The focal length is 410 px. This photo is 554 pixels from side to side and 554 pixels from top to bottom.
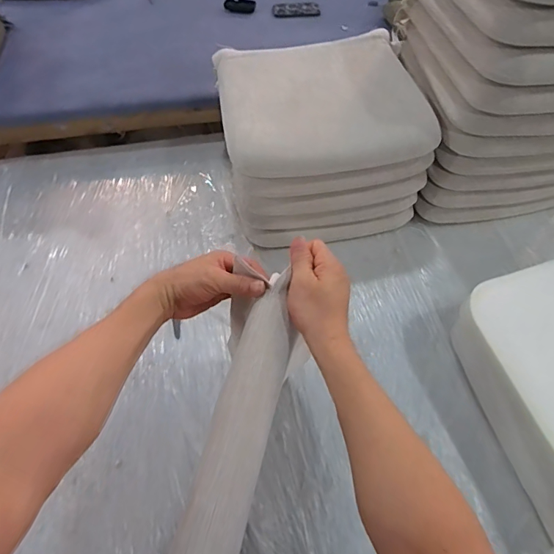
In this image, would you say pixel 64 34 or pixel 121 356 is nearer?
pixel 121 356

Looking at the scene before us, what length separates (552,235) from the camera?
1009mm

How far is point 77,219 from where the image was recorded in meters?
1.116

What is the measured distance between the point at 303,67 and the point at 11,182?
874mm

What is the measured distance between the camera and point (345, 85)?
0.869 meters

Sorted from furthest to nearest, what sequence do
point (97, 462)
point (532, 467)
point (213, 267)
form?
point (97, 462) → point (532, 467) → point (213, 267)

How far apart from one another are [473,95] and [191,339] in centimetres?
75.6

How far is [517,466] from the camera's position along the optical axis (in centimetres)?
74.5

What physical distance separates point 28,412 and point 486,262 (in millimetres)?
991

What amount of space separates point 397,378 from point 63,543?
673 millimetres

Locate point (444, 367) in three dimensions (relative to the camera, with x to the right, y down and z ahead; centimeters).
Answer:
(36.1, 19.3, 88.4)

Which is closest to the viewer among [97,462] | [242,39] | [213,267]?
[213,267]

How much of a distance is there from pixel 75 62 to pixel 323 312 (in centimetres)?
127.1

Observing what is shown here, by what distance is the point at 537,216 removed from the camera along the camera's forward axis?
1056 millimetres

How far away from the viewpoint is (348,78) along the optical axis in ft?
2.900

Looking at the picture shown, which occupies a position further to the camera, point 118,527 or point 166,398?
point 166,398

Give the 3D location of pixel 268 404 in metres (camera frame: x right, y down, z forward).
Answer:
(-0.009, 0.133, 0.443)

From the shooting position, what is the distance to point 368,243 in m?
1.046

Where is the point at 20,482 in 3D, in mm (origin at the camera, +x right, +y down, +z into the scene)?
(-201, 161, 347)

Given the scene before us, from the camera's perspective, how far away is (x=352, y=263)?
1024 millimetres

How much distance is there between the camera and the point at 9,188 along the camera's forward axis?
1.167 metres

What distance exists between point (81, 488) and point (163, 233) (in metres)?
0.577

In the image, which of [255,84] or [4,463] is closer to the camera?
[4,463]
